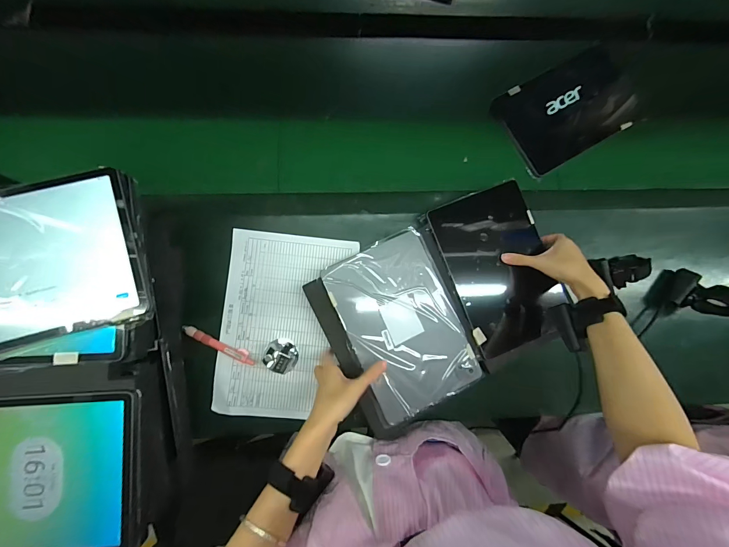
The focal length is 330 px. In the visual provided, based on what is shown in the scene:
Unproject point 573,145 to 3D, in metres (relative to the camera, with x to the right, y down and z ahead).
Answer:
(0.394, -0.242, 0.625)

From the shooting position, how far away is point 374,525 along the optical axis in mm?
345

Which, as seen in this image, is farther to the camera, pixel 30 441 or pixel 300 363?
pixel 300 363

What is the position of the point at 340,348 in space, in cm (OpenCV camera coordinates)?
(-3.7, 11.5, 50.6)

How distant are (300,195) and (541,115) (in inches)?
18.68

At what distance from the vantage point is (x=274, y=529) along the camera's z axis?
1.125ft

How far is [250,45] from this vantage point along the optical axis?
68.6 centimetres

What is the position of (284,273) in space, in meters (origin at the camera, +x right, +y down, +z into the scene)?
(-0.134, 0.000, 0.558)

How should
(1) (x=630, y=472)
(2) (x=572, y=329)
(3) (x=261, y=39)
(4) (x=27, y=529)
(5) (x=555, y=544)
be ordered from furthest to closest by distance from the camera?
(3) (x=261, y=39) → (2) (x=572, y=329) → (4) (x=27, y=529) → (1) (x=630, y=472) → (5) (x=555, y=544)

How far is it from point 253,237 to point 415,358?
12.80 inches

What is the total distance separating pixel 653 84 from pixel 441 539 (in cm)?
186.8

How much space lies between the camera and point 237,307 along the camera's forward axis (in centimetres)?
54.1

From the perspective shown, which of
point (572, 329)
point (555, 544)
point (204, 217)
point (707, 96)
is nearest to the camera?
point (555, 544)

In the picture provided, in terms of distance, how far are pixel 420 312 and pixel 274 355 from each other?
0.229m

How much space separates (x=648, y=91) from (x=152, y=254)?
1.901 m

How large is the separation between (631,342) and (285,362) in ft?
1.471

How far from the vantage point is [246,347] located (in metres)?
0.535

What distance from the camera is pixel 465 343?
0.521m

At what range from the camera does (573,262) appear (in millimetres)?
492

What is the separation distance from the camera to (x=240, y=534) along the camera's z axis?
0.335 m

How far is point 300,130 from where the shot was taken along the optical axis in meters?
0.754

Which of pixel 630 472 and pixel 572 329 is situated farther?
pixel 572 329

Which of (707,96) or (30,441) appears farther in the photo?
(707,96)
